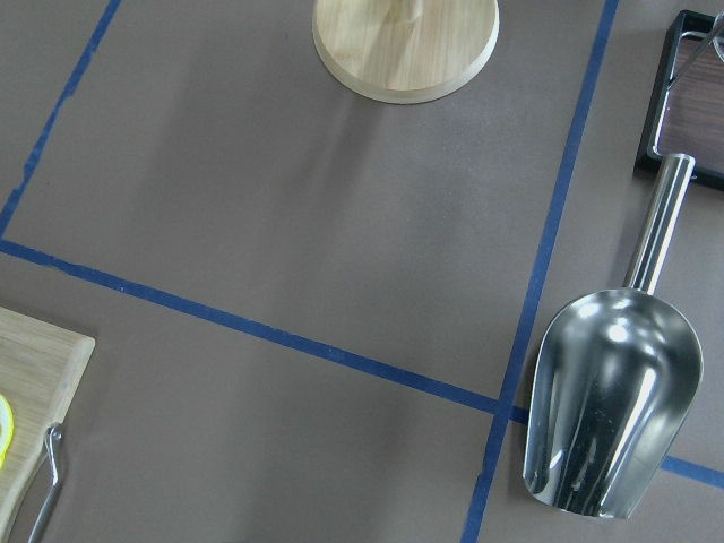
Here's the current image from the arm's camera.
Question: Need the handle at (674, 174)'s length.
Answer: 3.5 inches

Question: i need the depth for the metal scoop
Answer: 13.0 inches

Question: Exceeds 0.29 inches in width: the handle at (674, 174)?
Answer: yep

